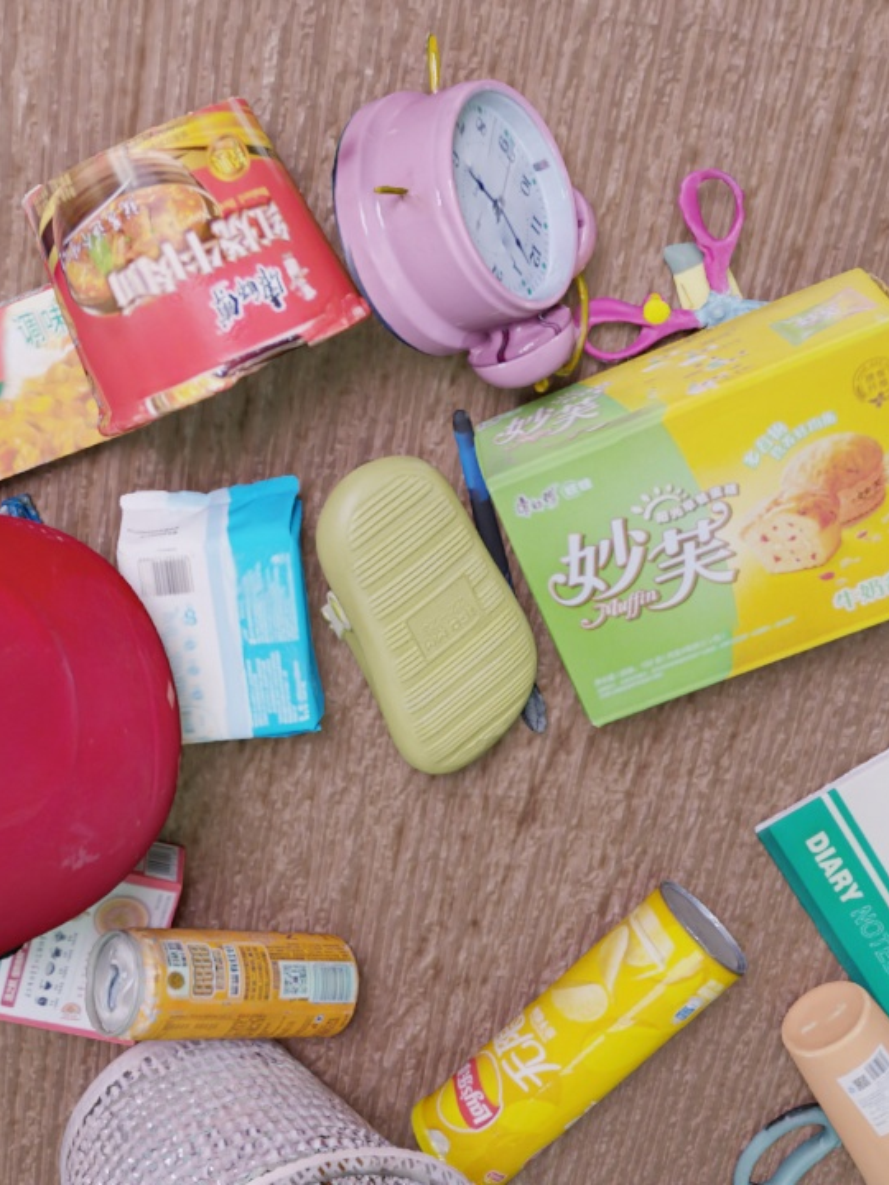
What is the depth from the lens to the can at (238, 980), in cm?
82.4
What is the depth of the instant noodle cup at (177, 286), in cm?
67.0
